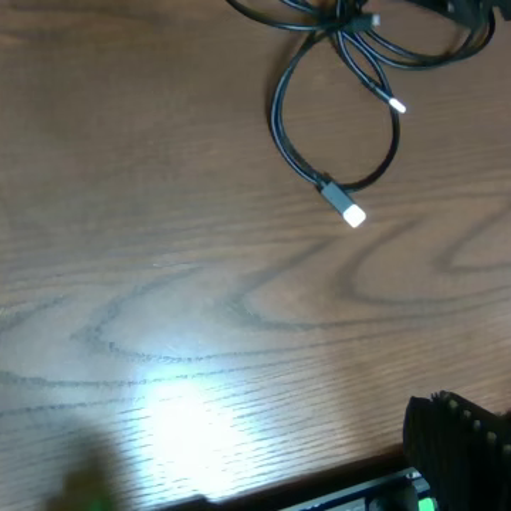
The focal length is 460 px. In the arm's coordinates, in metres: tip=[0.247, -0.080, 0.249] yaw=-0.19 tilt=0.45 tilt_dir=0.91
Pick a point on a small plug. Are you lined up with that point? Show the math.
Small plug: pixel (335, 196)
Spot straight below the gripper: (126, 278)
Offset right in the picture ≈ 0.165 m
Offset up in the picture ≈ 0.066 m
Picture right, in the arm's axes = (cos(yaw), sin(yaw)) = (cos(-0.19), sin(-0.19)) = (0.982, -0.189)
Picture up, in the arm's axes = (-sin(yaw), cos(yaw)) = (0.189, 0.982)
Move = offset right × picture right + offset up × picture up = 0.165 × (0.982, -0.189) + 0.066 × (0.189, 0.982) = (0.175, 0.034) m
New position = tip + move = (0.247, -0.080) + (0.175, 0.034) = (0.422, -0.046) m
Distance to move = √(0.175² + 0.034²) = 0.178 m
Lined up (within 0.02 m)? 0.178 ≥ 0.02, so no
